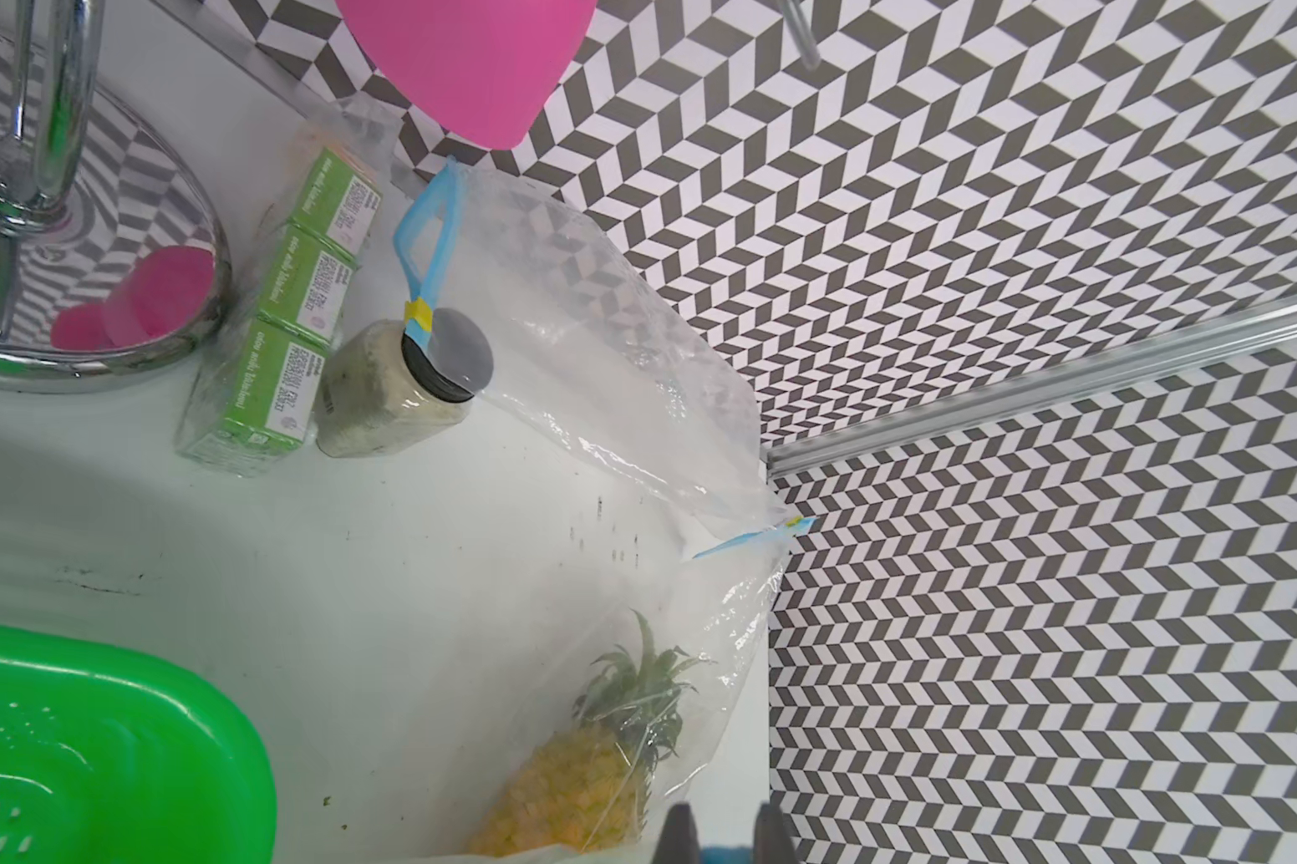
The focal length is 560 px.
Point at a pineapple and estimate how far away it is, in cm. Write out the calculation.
Position in the image: (574, 796)
Edge pixels: (557, 734), (646, 797)
Span in pixels = sqrt((646 - 557)^2 + (797 - 734)^2) = 109 px
True span: about 7.1 cm
Distance from the camera = focal length * true span / span in pixels = 560 * 7.1 / 109 = 36.5 cm
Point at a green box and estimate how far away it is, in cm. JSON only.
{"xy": [251, 403], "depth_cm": 25.6}
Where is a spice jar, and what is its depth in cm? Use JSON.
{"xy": [395, 396], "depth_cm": 29.0}
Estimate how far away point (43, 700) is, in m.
0.19
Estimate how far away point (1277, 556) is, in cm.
52.1
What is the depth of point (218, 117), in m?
0.33
